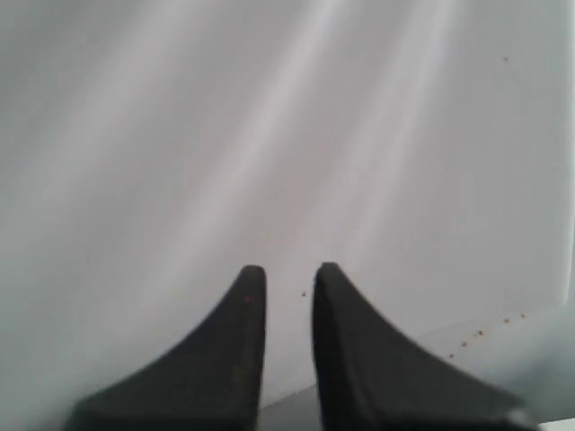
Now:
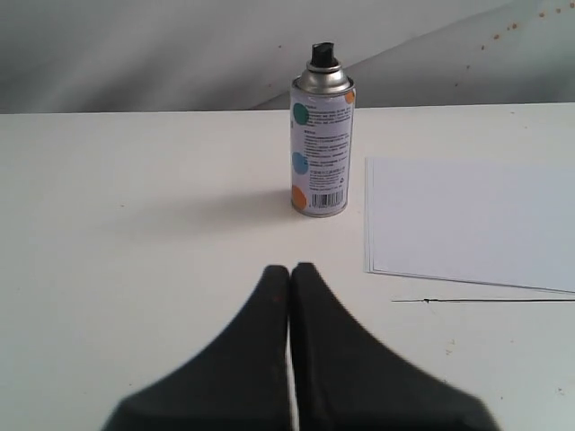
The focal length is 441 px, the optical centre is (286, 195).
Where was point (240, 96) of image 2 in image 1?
out of view
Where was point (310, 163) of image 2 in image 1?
out of view
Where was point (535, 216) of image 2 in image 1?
out of view
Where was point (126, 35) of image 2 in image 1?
[18, 385]
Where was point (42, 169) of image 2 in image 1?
out of view
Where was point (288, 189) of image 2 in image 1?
out of view
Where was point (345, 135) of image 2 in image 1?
out of view
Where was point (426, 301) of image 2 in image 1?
out of view
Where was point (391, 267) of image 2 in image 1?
out of view
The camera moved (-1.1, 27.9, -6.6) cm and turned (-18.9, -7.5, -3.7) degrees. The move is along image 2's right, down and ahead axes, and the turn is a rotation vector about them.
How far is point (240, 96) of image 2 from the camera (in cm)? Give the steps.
Match in image 1: out of view, so can't triangulate
Depth ≈ 78.7 cm
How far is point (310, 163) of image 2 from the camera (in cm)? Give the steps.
Match in image 1: out of view, so can't triangulate
Depth ≈ 42.1 cm
